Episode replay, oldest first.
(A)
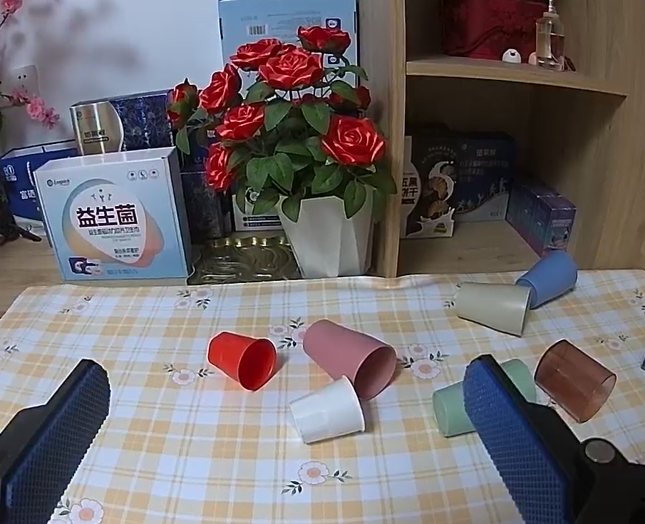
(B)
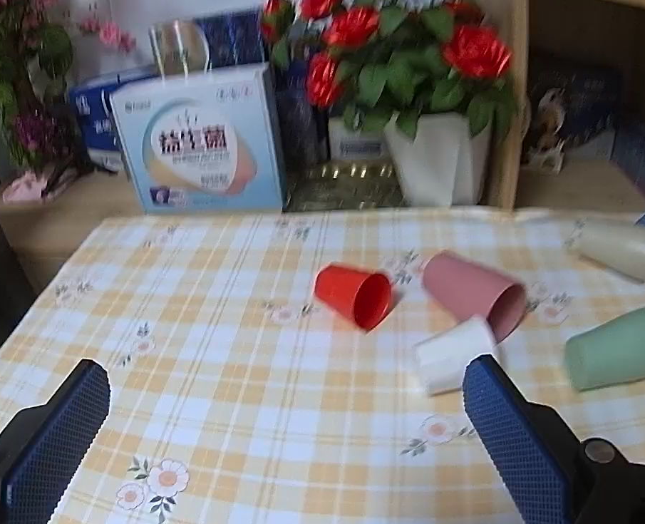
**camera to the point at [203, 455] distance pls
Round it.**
35 centimeters

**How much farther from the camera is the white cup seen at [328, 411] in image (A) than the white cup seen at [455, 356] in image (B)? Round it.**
6 centimeters

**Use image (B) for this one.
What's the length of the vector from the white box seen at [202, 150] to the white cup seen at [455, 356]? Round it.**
52 centimeters

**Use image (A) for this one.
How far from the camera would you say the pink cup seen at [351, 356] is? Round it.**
48 centimeters

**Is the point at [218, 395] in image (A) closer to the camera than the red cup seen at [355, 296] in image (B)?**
No

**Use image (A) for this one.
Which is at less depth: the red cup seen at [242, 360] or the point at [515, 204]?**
The red cup seen at [242, 360]

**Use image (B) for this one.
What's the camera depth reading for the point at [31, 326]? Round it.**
49 centimeters

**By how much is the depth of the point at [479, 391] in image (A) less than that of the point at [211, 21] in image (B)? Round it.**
54 centimeters

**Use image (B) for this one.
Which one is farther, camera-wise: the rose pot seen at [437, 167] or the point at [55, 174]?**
The point at [55, 174]

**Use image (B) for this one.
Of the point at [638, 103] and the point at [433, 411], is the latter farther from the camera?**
No

